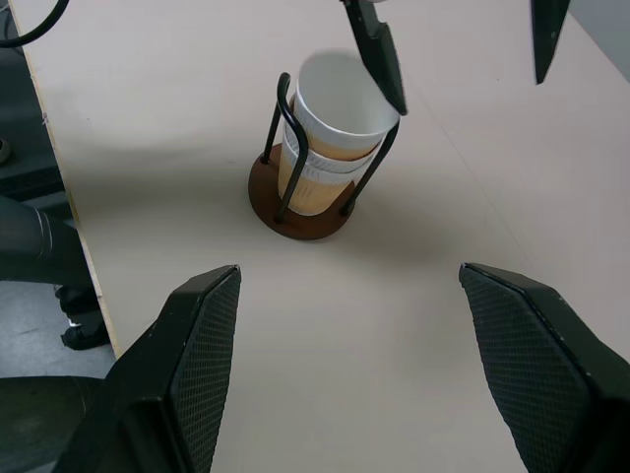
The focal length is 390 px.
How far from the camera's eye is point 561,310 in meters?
0.072

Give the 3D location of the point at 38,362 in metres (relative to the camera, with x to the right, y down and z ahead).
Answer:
(-0.639, 0.297, 0.908)

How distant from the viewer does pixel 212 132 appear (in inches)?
14.85

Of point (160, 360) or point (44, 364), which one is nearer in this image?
point (160, 360)

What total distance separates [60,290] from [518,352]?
74.7 cm

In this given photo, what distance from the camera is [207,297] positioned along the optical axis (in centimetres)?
7.7

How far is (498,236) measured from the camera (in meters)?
0.405

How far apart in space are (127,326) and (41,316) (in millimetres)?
839

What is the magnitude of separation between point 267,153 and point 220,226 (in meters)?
0.079

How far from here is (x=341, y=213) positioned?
0.360 meters

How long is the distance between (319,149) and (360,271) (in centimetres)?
13.8

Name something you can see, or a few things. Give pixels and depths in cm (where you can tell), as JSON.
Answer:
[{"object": "wire cup holder", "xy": [313, 227]}, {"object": "paper cups", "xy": [330, 129], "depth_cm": 23.1}]

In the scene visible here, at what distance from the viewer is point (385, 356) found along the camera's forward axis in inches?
12.72

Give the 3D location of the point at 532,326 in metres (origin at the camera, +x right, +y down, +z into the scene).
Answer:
(0.041, 0.017, 0.072)

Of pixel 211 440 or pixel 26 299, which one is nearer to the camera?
pixel 211 440

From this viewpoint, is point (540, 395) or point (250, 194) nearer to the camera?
point (540, 395)

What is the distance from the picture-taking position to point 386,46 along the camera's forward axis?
0.690ft

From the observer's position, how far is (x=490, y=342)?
88 millimetres
